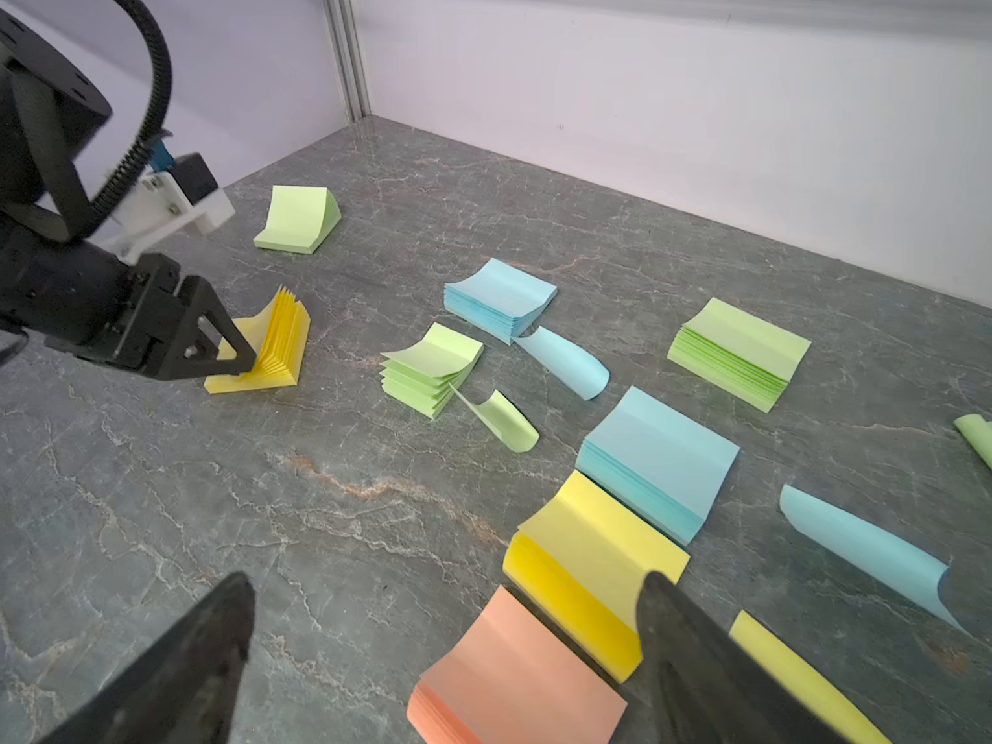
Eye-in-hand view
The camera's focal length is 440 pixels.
Query: Looking at this photo, what's the depth of the blue page at (884, 556) in inches? Answer in a sentence.
Result: It's roughly 9.7 inches from the lens.
Query: Need the left-right offset of the blue page at (884, 556) wrt the fingertips. Report lengths in inches. Tell me briefly.
Result: Probably 9.9 inches right.
